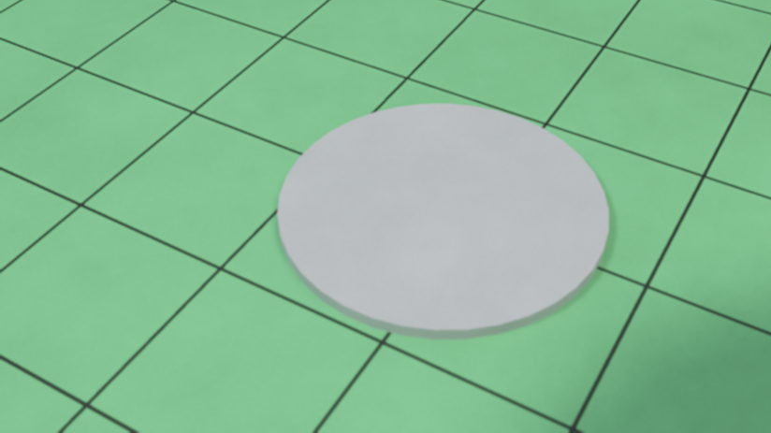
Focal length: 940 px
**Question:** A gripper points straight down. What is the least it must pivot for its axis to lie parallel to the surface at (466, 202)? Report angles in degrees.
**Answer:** 90

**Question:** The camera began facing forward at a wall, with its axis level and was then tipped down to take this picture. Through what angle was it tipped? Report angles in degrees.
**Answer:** 44

